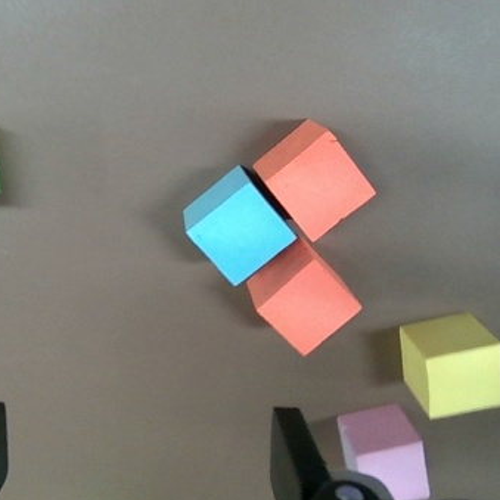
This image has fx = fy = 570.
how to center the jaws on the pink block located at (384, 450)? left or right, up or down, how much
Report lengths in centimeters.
19.5 cm right, 16.2 cm down

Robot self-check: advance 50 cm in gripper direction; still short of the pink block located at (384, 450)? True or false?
false

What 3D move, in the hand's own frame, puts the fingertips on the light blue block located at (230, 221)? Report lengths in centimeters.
5.2 cm right, 4.4 cm up, 27.3 cm forward

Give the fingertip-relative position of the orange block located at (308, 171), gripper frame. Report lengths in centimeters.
10.9 cm right, 8.2 cm up, 26.5 cm forward

